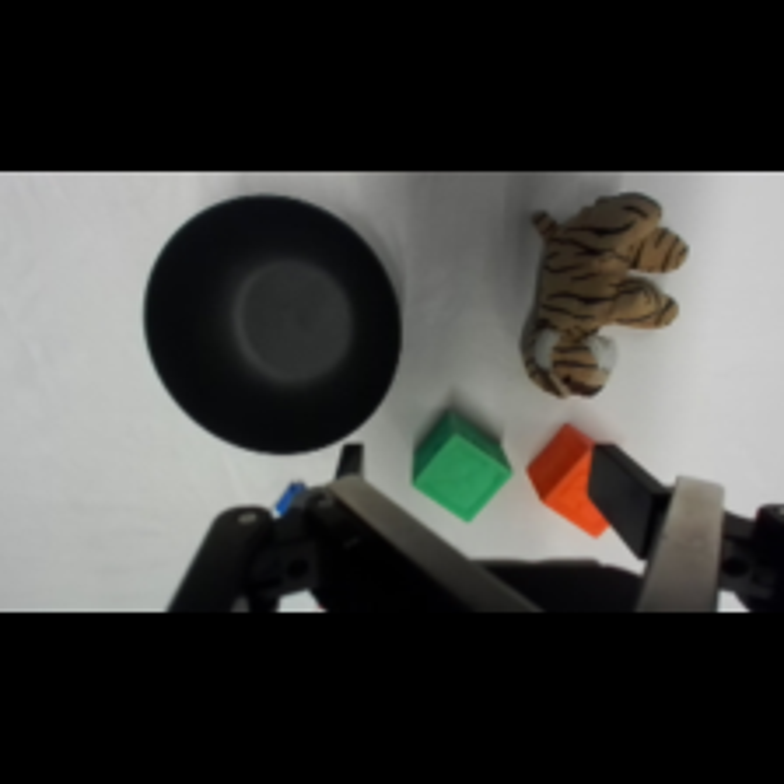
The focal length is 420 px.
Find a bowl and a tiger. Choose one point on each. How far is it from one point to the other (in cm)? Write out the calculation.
Bowl: at (271, 320), depth: about 33.7 cm
Tiger: at (596, 288), depth: about 26.1 cm
Gap across the image: about 22.3 cm
Depth gap = 33.7 - 26.1 = 7.6 cm
Total distance = sqrt(gap across the image^2 + depth gap^2) = sqrt(22.3^2 + 7.6^2) = 23.6 cm
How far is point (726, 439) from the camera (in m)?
0.349
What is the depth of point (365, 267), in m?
0.288
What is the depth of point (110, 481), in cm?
38.9
